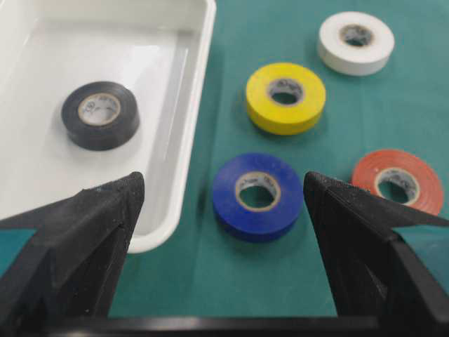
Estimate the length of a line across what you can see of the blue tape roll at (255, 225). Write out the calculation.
Actual size ~ 7.6 cm
Edges: (257, 153), (257, 241)
Size in pixels = 241 - 153 = 88 px
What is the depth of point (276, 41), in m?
0.480
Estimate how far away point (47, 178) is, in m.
0.383
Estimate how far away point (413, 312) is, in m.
0.086
